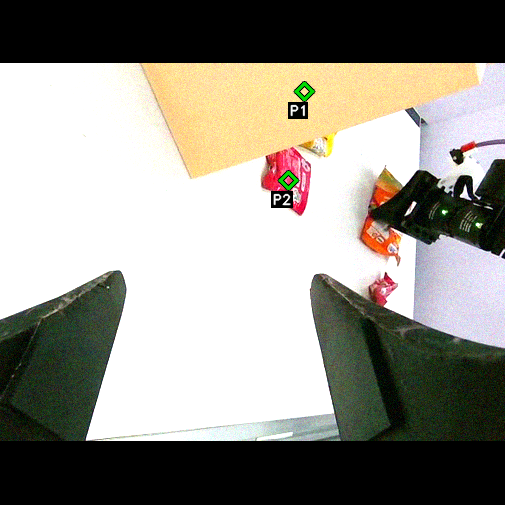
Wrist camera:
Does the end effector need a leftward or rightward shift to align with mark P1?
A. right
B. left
A.
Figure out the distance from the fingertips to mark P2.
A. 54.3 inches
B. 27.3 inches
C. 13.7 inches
C.
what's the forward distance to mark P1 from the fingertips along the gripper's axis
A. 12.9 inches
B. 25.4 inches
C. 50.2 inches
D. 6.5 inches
D.
